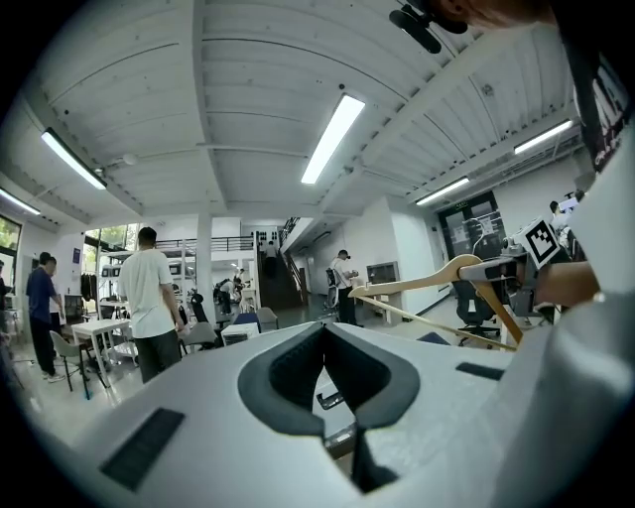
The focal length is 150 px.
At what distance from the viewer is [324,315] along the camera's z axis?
338.7cm

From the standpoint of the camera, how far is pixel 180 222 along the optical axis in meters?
4.747

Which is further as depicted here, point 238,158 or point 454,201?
point 454,201

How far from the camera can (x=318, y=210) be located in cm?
331.4

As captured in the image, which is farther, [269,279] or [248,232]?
[248,232]

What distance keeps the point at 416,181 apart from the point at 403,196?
2.192ft

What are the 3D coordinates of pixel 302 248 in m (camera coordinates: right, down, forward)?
(-0.578, -0.141, 5.145)

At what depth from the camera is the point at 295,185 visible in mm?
2451

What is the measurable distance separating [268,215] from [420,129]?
2.879 metres

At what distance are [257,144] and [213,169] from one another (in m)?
0.640

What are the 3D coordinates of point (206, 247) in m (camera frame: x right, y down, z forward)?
(-1.967, -0.089, 2.277)

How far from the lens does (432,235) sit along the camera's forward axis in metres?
3.555

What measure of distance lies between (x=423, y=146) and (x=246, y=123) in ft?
7.545

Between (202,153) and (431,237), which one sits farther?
(431,237)

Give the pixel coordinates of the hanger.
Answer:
[427, 283]

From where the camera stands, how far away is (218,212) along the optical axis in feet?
8.109

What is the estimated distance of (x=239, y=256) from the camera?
5.502 meters

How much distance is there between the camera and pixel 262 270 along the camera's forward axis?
14.763ft
